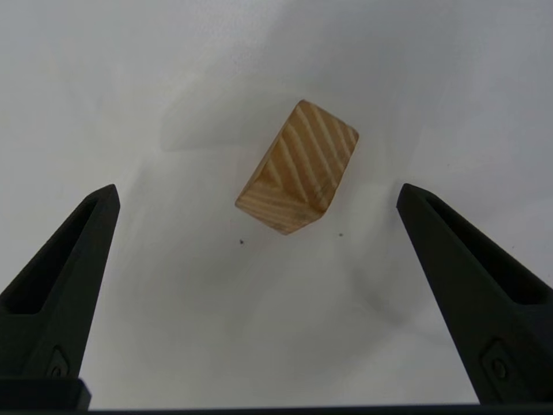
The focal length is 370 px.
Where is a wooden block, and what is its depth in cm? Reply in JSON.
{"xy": [288, 192], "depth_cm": 11.9}
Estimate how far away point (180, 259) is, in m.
0.162
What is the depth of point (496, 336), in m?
0.077
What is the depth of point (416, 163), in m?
0.131
